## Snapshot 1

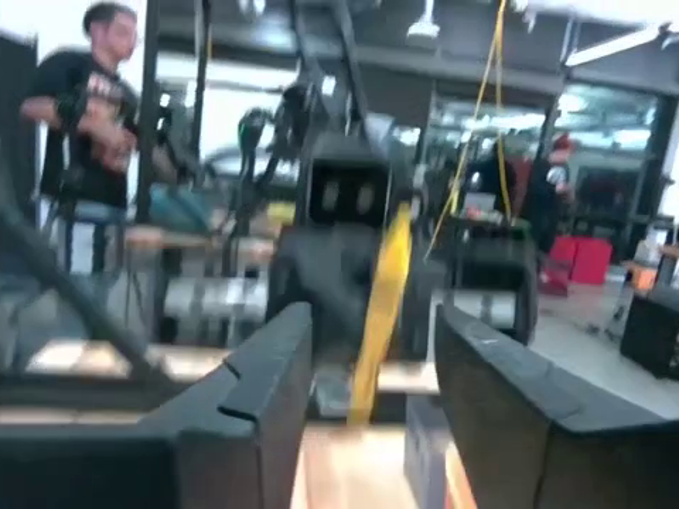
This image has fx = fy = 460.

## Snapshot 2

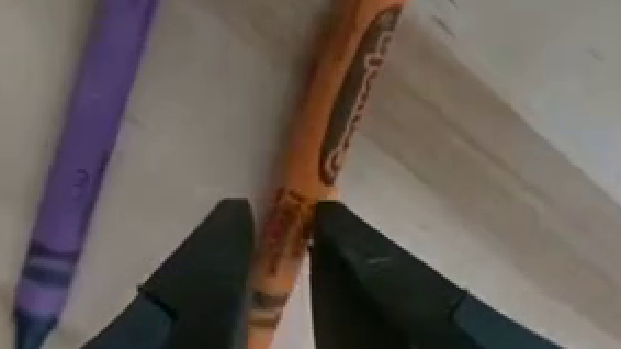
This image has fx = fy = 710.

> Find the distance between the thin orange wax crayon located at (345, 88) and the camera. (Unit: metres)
Depth: 0.11 meters.
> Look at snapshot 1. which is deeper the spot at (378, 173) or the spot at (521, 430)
That would be the spot at (378, 173).
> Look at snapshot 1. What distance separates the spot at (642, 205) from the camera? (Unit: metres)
I'd estimate 4.56 meters.
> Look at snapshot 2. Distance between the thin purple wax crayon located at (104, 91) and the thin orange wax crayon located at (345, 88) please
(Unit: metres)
Straight line: 0.04 meters.
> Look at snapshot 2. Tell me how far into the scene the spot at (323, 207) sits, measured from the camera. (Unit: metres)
Depth: 0.11 meters.
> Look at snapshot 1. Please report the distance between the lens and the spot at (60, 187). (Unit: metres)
Estimated at 1.65 meters.
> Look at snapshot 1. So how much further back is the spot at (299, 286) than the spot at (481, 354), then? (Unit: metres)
Depth difference is 0.11 meters.
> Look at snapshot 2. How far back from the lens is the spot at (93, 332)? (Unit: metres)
It's roughly 0.12 meters from the lens.
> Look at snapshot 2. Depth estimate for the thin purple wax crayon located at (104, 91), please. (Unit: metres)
0.10 meters from the camera.
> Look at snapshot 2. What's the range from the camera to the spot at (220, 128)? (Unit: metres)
Estimated at 0.11 meters.
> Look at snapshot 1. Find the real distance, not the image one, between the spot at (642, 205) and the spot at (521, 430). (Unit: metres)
About 5.42 meters, straight-line.
